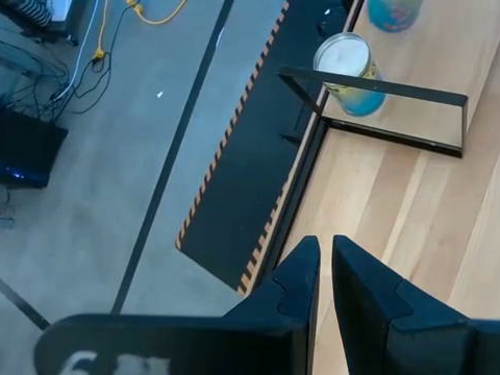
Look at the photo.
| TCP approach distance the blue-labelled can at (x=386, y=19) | 35.6cm. |
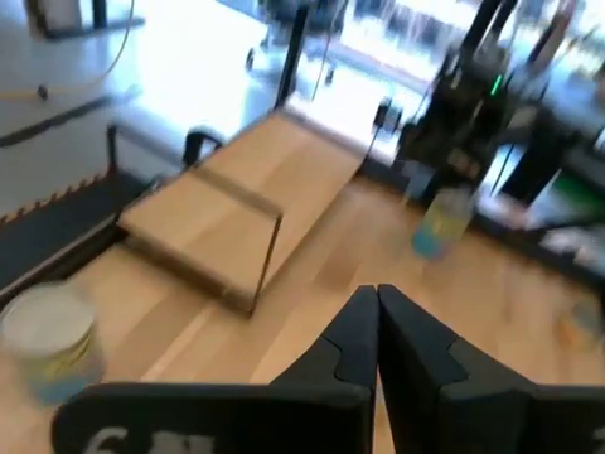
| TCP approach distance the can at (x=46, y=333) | 18.3cm. |
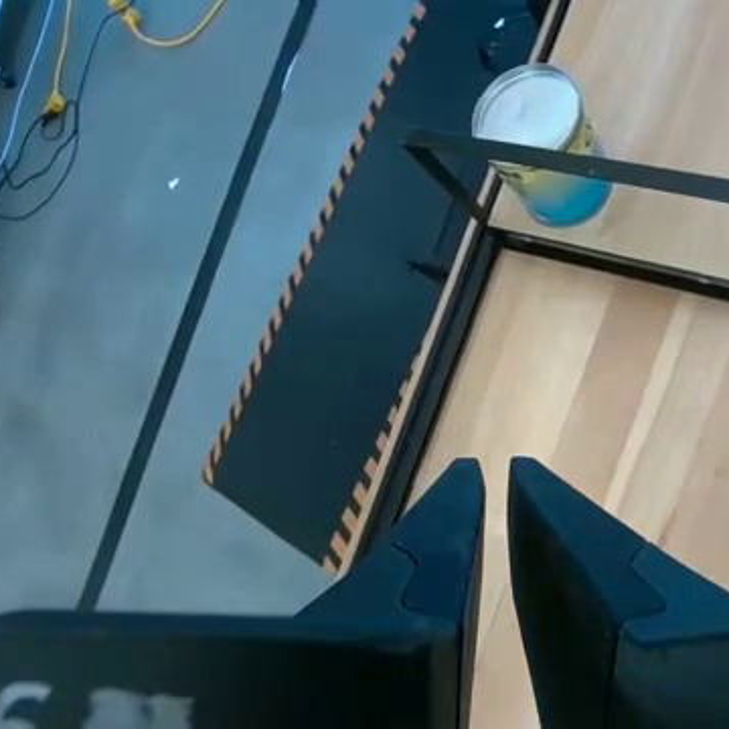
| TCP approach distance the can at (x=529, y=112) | 33.0cm. |
